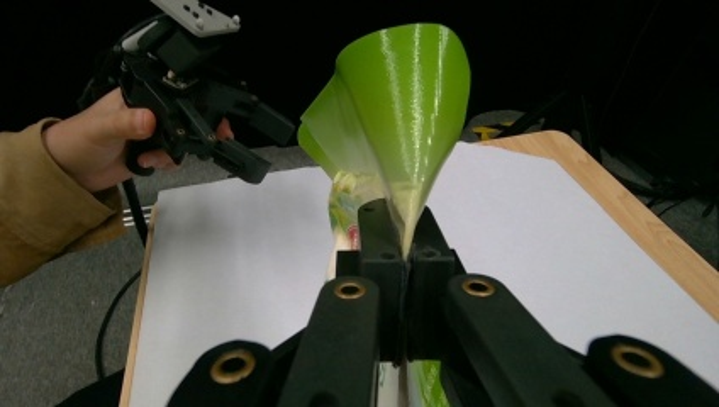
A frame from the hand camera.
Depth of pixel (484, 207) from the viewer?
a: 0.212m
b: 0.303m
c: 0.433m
c
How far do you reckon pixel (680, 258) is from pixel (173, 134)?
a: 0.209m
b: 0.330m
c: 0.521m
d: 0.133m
c
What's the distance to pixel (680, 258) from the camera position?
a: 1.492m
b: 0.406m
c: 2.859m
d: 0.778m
b
